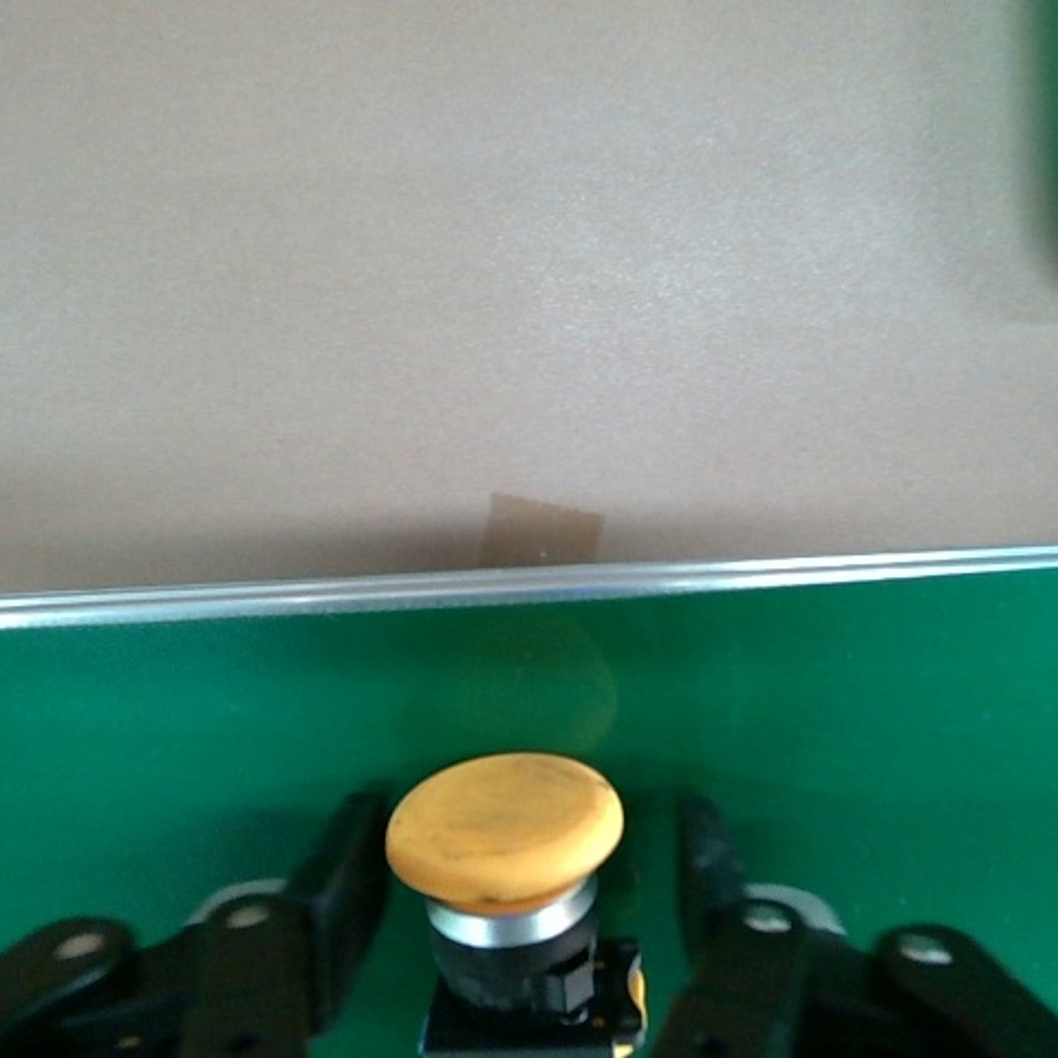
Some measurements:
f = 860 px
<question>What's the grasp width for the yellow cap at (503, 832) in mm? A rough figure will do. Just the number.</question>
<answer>37</answer>
